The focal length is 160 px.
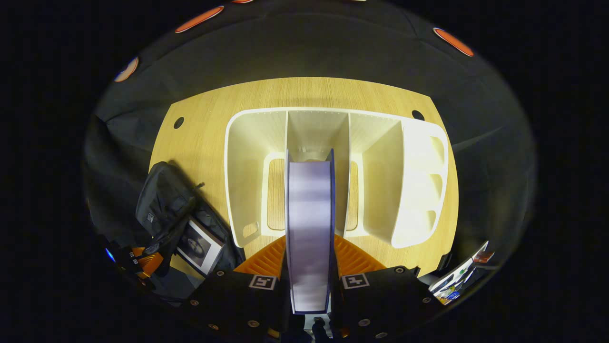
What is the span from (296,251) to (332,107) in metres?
0.394

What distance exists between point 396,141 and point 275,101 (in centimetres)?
34.6

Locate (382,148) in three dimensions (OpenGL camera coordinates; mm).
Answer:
(136, 56, -248)

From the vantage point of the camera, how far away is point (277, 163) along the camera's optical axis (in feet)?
1.161

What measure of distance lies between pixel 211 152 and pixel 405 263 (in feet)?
2.173

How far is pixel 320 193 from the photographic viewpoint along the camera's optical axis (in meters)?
0.107

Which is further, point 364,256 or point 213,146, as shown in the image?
point 213,146

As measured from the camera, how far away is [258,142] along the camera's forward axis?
0.279m

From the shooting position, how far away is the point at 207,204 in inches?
13.32

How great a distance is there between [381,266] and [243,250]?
1.157 feet

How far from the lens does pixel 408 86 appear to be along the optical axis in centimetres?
35.0

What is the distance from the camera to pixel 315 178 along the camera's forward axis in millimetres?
108

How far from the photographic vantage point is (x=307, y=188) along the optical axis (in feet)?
0.353

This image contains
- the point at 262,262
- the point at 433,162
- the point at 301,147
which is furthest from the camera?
the point at 301,147

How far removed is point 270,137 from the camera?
0.269 m

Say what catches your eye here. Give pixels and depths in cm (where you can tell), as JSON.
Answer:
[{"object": "open schoolbag", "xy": [162, 205]}, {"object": "book", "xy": [309, 228], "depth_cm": 10.6}]

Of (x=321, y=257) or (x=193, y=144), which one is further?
(x=193, y=144)

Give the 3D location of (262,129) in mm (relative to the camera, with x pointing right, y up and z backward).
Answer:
(-72, 87, -233)
